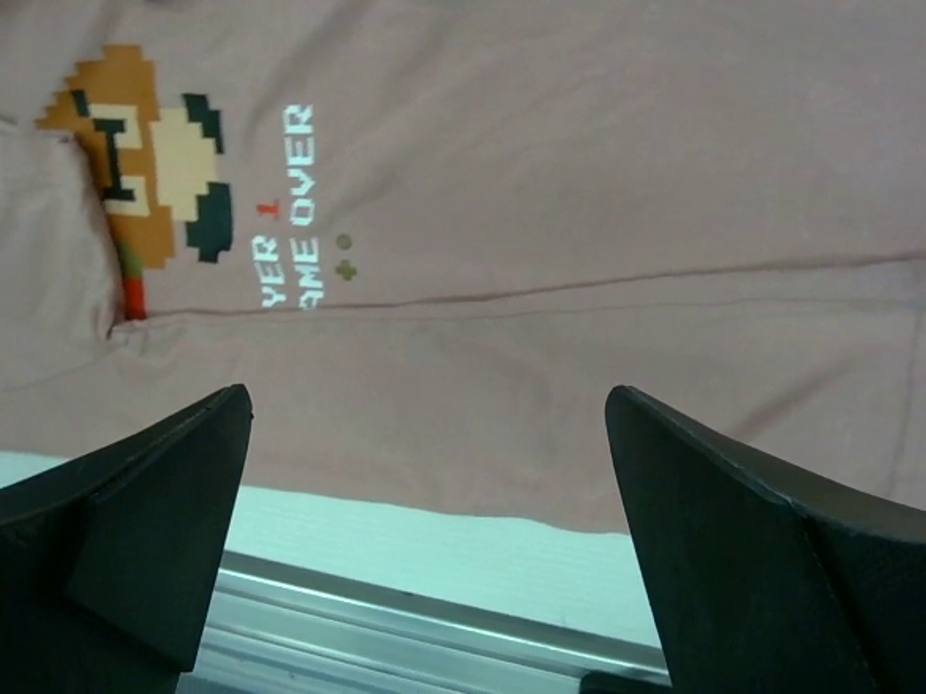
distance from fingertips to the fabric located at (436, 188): 14.8 centimeters
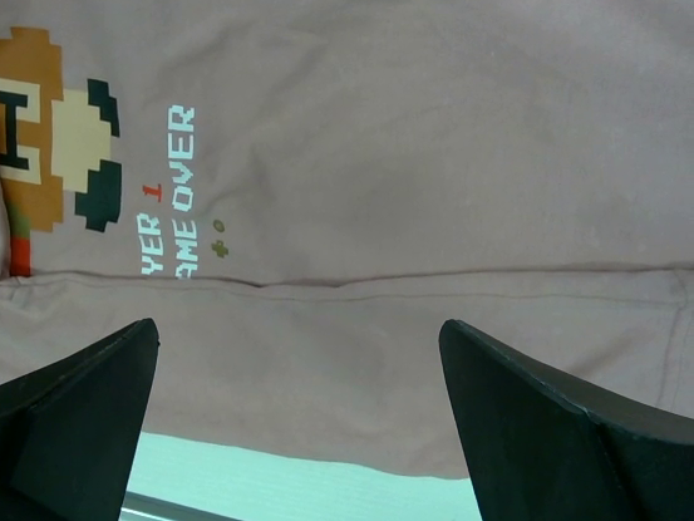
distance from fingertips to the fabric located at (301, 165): 13.0 centimeters
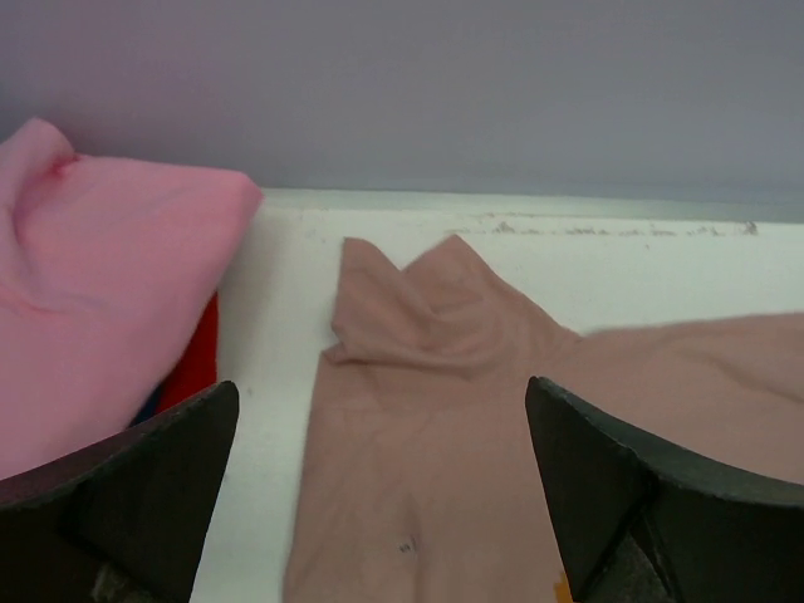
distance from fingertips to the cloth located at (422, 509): 23.8 centimeters
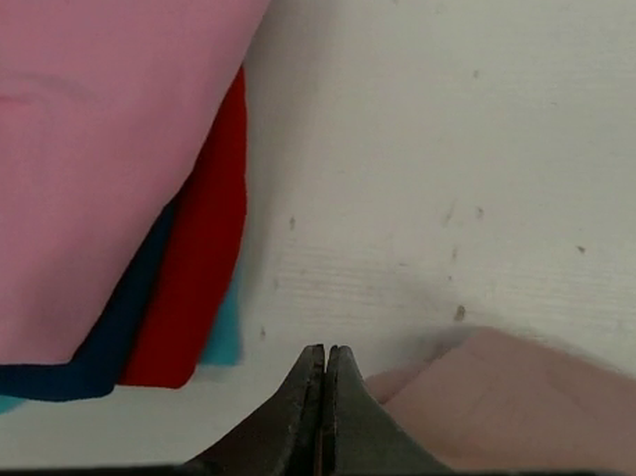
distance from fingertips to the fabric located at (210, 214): 13.9 centimeters
